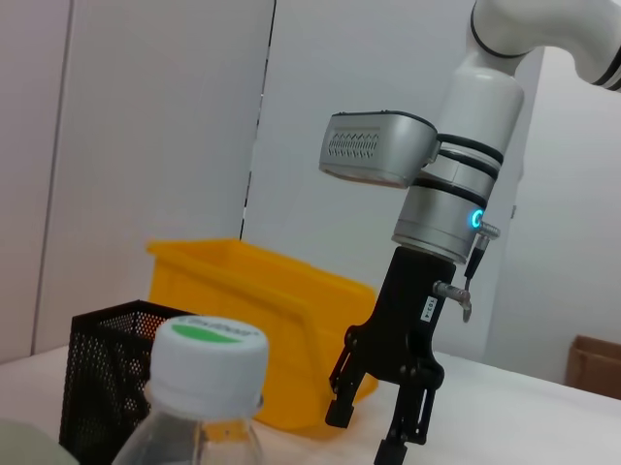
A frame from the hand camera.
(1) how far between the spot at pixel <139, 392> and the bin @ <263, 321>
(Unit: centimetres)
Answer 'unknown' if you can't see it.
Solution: 15.9 cm
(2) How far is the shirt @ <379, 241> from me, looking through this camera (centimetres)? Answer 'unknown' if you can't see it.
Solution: unknown
